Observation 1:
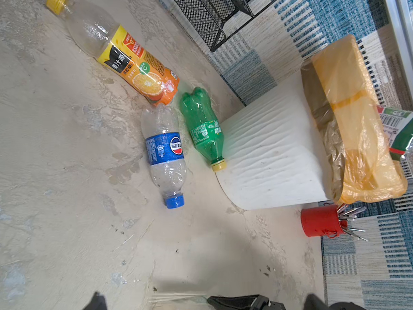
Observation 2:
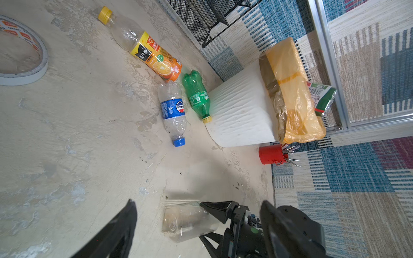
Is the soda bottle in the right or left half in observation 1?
left
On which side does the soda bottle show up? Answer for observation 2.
left
